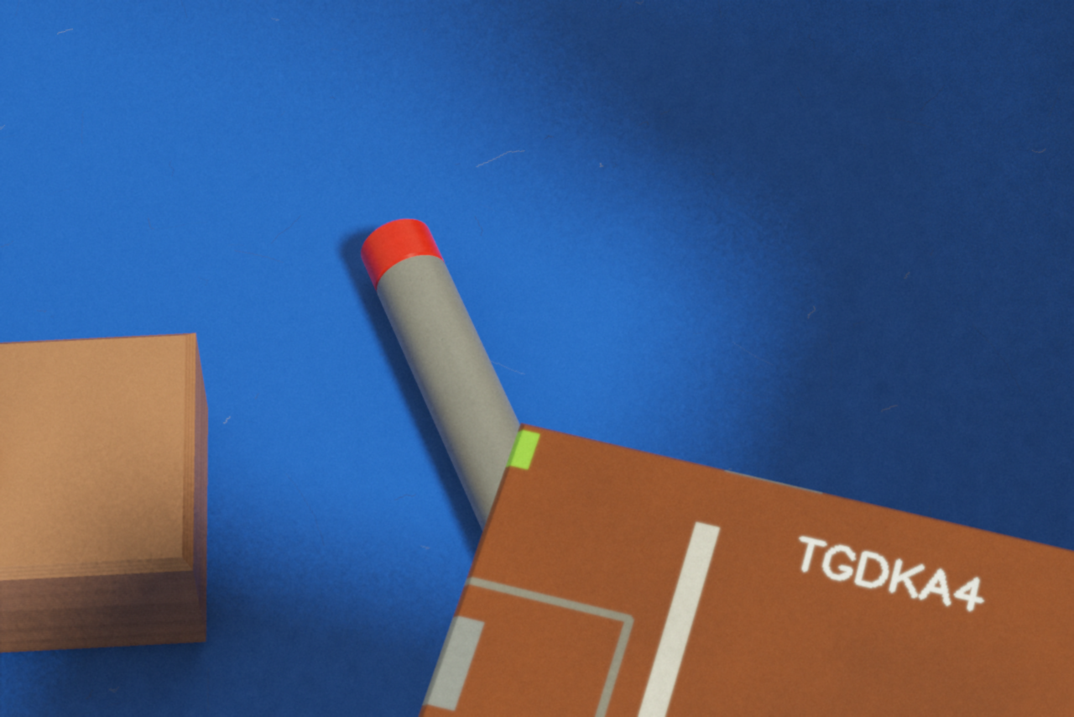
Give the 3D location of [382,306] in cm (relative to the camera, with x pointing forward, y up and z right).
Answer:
(63.9, 1.2, -3.4)

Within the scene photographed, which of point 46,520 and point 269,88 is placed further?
point 269,88

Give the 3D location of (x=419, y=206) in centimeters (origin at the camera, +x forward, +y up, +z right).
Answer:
(65.6, 3.5, -2.7)

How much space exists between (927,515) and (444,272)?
0.382ft

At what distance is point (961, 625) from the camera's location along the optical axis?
39.6cm

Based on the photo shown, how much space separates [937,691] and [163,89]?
33.8 cm

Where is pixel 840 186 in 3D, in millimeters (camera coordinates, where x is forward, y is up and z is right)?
(659, 39, 69)

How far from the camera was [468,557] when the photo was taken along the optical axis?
1.970ft

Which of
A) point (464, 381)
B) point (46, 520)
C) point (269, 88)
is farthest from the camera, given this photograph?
point (269, 88)

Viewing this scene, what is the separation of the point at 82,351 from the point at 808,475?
0.154 meters

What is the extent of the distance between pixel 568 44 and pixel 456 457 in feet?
0.423

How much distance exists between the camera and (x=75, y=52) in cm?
68.4

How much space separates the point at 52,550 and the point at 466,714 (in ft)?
0.645

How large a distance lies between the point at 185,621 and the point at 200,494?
0.091 ft

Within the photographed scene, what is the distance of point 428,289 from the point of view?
0.621 metres

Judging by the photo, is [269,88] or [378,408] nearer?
[378,408]

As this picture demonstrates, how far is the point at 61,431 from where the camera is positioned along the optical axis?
1.907ft

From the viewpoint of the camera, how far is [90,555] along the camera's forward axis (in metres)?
0.564

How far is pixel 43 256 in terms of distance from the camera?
0.648 metres

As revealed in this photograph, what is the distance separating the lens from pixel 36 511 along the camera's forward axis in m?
0.570

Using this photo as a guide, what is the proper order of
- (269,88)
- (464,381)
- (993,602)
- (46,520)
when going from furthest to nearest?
1. (269,88)
2. (464,381)
3. (46,520)
4. (993,602)

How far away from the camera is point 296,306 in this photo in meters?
0.639

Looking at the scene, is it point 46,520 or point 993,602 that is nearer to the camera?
point 993,602
